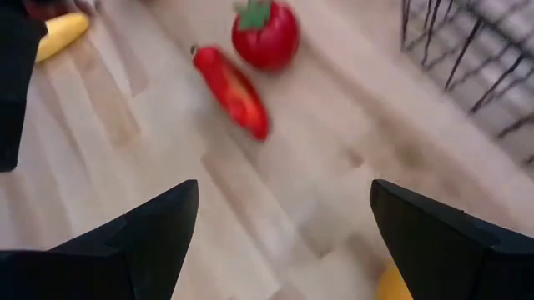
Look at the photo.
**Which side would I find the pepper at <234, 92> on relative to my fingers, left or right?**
Left.

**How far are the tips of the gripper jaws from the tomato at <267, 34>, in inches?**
7.3 inches.

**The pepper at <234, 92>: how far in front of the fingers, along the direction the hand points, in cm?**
17.9 centimetres.

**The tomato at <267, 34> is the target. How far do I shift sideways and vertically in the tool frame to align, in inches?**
Left 0.3 inches, then up 2.6 inches.

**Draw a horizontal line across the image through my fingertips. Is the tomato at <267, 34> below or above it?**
Above.

